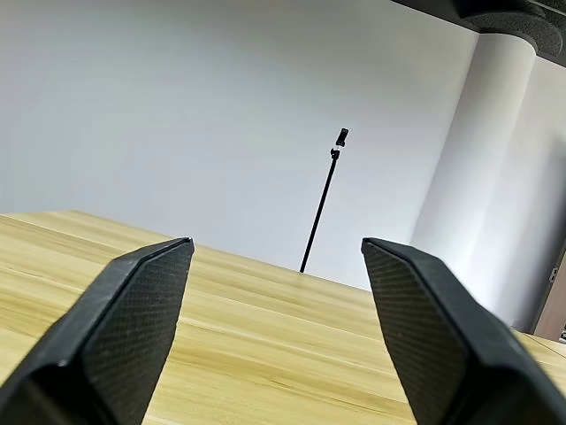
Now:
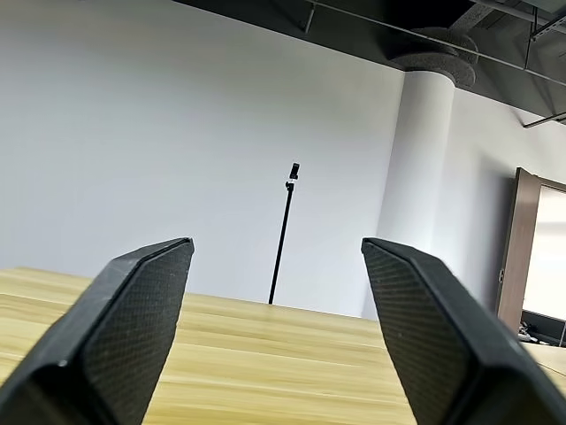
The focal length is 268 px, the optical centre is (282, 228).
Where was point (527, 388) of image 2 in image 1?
on the gripper
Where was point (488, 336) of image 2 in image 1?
on the gripper
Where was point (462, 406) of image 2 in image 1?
on the gripper
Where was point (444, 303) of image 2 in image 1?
on the gripper
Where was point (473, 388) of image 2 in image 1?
on the gripper
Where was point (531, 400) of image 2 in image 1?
on the gripper
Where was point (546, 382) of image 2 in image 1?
on the gripper
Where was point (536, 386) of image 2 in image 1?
on the gripper
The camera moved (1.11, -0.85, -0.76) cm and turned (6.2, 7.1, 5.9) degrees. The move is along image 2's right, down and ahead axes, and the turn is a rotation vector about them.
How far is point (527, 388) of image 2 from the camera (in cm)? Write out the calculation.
Match in image 1: it moves with the camera, so can't triangulate
Depth by eye ~ 4.5 cm
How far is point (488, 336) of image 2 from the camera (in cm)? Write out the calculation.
Match in image 1: it moves with the camera, so can't triangulate
Depth by eye ~ 5.4 cm
